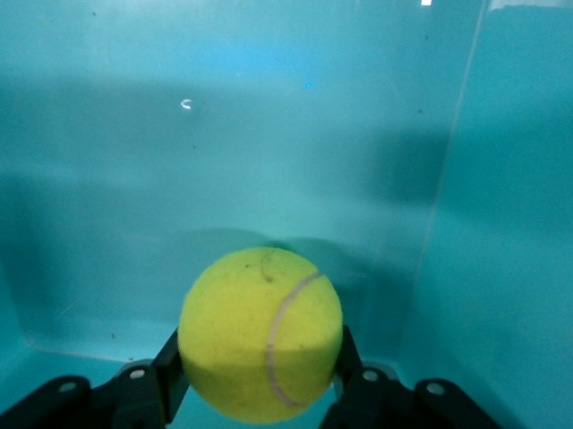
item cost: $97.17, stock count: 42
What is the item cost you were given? The item cost is $97.17.
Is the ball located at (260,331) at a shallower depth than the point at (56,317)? yes
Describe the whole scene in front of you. A yellow-green tennis ball sits between the two black fingers of your gripper. Behind it are the smooth, glossy turquoise surfaces of what looks like a bin or tub, with soft shadows and a few small specks on them.
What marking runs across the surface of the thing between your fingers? A pale curved seam line
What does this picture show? It shows your black gripper fingers on either side of a yellow-green tennis ball, against a turquoise container.
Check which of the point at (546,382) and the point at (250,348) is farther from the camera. point at (250,348)
